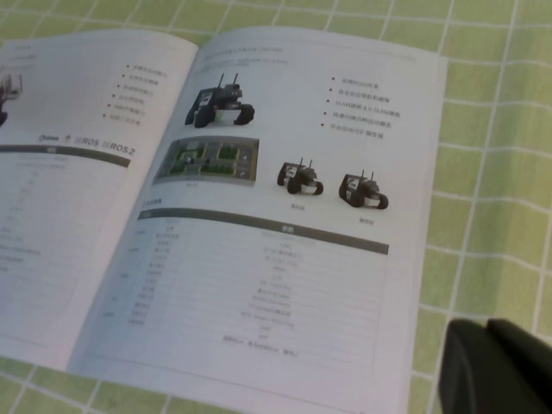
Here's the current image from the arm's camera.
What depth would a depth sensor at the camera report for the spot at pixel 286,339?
305 millimetres

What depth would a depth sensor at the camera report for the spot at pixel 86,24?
474 millimetres

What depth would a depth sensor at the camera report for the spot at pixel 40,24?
485 millimetres

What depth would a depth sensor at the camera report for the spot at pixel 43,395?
321 millimetres

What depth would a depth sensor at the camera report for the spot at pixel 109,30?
463 millimetres

